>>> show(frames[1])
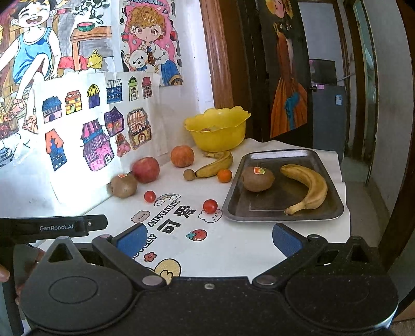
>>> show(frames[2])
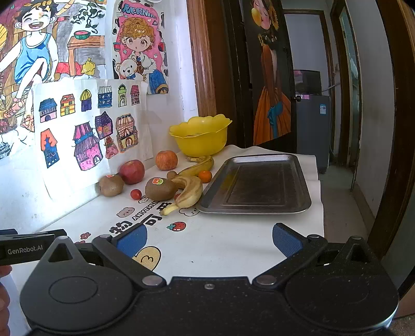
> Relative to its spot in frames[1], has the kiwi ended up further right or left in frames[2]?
Left.
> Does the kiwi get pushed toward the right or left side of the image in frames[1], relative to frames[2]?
Right.
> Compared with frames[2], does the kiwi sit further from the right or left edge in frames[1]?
Left.
